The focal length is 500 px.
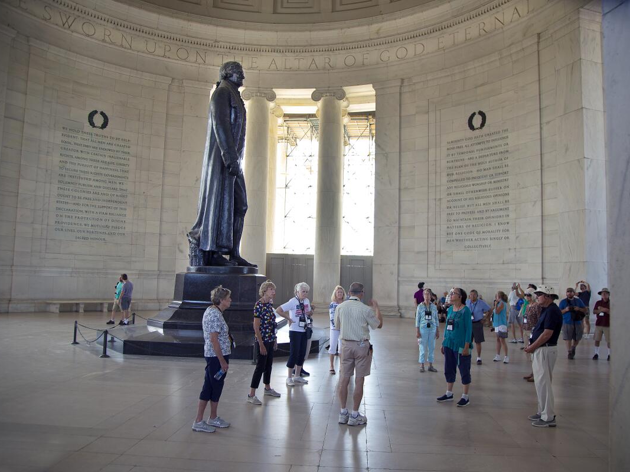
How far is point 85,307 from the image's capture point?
55.3ft

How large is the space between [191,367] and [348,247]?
2084cm

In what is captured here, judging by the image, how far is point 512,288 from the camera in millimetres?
14402

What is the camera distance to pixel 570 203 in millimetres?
13850

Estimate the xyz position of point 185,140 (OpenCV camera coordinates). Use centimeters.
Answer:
(-508, -376, 1959)

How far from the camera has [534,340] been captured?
5872 mm

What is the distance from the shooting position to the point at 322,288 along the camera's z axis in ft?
64.9

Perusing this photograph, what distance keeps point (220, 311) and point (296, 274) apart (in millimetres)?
19832

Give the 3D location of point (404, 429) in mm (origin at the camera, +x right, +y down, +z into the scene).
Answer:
(906, 1968, 5017)

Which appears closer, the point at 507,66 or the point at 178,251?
the point at 507,66

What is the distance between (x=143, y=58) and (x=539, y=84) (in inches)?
563

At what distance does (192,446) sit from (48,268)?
48.7 feet

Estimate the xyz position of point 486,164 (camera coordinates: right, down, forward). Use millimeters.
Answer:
(5815, -2408, 16652)

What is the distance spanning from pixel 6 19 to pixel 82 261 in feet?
26.8

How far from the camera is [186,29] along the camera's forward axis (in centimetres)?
1981

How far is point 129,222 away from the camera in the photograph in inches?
738

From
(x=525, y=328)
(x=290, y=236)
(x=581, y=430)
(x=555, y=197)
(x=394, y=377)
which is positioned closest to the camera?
(x=581, y=430)

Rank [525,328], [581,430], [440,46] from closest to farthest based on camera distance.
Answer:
[581,430] → [525,328] → [440,46]

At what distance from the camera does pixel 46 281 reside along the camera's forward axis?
16879 mm

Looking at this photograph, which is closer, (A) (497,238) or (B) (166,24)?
(A) (497,238)

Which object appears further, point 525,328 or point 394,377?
point 525,328

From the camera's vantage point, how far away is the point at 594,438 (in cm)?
483

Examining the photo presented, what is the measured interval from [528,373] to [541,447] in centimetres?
384
